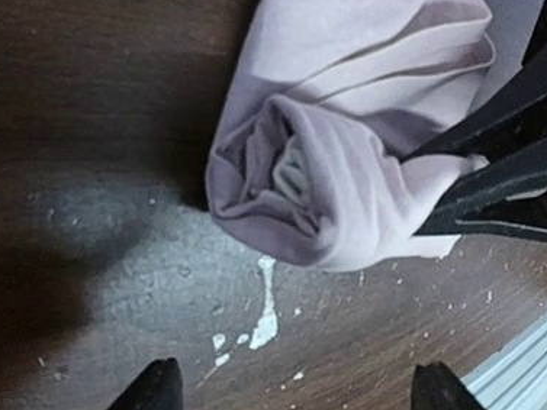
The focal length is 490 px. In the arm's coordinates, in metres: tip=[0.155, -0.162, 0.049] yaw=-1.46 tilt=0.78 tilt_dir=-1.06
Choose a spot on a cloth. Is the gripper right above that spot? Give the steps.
Cloth: at (366, 55)
Where the gripper would land: (195, 309)
Gap right in the image ≈ 0.053 m
Gap up in the image ≈ 0.067 m
Image right, in the arm's axes = (cos(yaw), sin(yaw)) = (cos(-1.46), sin(-1.46)) = (0.111, -0.994)
Image up, in the arm's axes = (-sin(yaw), cos(yaw)) = (0.994, 0.111)
Move = gap right · image right + gap up · image up = 0.053 · (0.111, -0.994) + 0.067 · (0.994, 0.111) = (0.072, -0.045) m
Target = tip + move = (0.155, -0.162) + (0.072, -0.045) = (0.227, -0.207) m
Length of the move = √(0.072² + (-0.045)²) = 0.085 m
Lined up (within 0.02 m)? 0.085 ≥ 0.02, so no
